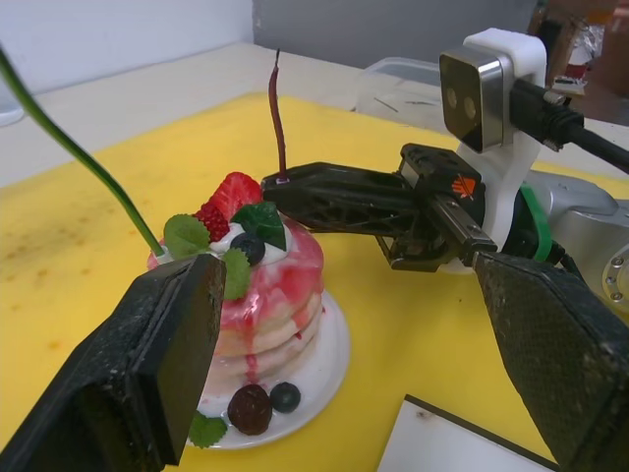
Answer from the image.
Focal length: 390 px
Q1. Depth to point (477, 202), please.
[A] 32.1 cm
[B] 18.5 cm
A1. B

Q2. how about point (563, 422), is it farther than 9.2 cm from the camera
[A] No
[B] Yes
A2. A

Q3. Depth check: is point (492, 270) in front of point (356, 339) from the camera's point of view?
[A] Yes
[B] No
A3. A

Q4. which of point (486, 271) and point (312, 304) does the camera see from farther away
[A] point (312, 304)
[B] point (486, 271)
A4. A

